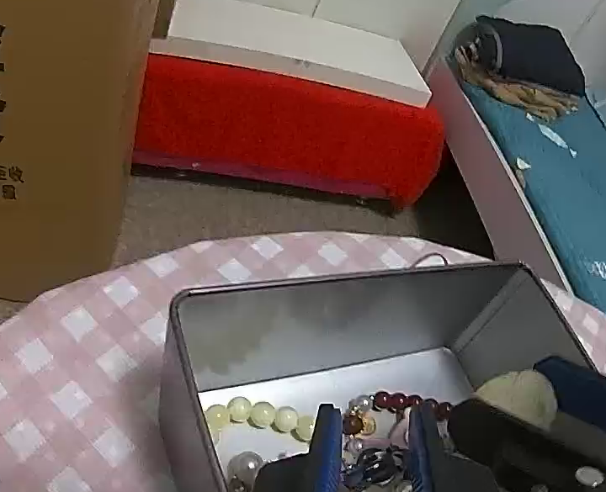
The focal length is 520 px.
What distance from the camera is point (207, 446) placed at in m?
0.116

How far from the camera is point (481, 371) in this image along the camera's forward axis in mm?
228

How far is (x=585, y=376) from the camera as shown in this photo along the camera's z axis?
0.154 meters

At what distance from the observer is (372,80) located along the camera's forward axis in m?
1.185

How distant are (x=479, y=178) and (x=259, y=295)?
1.123m

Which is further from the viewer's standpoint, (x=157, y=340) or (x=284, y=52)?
(x=284, y=52)

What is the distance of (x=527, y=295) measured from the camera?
200 millimetres

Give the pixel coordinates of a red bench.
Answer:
(284,129)

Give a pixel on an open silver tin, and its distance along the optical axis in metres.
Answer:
(342,314), 0.182 metres

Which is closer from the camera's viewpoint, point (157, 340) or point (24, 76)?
point (157, 340)

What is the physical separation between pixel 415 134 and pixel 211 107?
1.628ft

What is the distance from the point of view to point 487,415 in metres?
0.131

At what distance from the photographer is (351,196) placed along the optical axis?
1.490 metres

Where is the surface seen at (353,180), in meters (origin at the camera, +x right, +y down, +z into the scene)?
(0.130, -0.171, 1.345)

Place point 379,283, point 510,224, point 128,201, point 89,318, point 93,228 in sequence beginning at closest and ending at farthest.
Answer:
point 379,283 → point 89,318 → point 93,228 → point 510,224 → point 128,201

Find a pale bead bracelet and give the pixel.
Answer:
(258, 417)

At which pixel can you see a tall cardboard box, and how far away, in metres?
(14, 62), 0.615 metres

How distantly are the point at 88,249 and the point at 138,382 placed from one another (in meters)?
0.780

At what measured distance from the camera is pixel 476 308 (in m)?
0.219

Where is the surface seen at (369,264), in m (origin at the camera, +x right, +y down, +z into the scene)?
(0.035, 0.010, 0.271)

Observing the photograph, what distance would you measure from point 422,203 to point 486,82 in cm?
45.0
